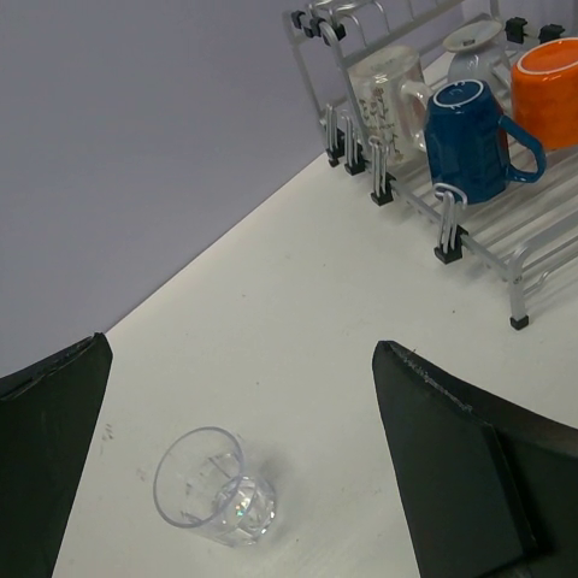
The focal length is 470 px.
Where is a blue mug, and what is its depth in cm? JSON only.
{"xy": [467, 123], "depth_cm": 45.3}
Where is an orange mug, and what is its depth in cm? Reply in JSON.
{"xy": [558, 84], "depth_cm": 46.7}
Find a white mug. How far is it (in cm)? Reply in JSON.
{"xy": [393, 93], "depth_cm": 54.7}
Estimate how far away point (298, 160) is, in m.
0.78
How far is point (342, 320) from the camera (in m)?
0.54
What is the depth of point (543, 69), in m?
0.48
